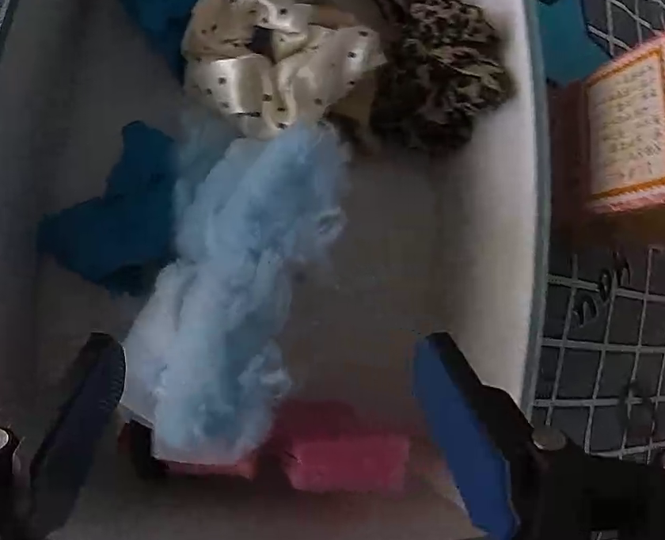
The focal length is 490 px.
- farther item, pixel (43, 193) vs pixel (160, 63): pixel (160, 63)
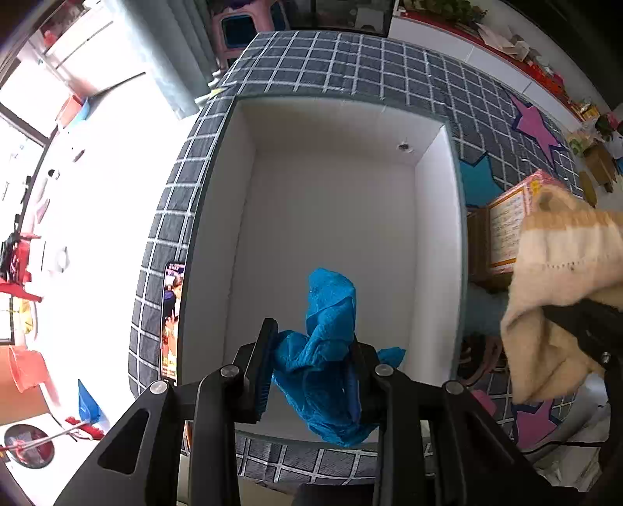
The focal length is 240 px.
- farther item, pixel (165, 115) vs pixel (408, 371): pixel (165, 115)
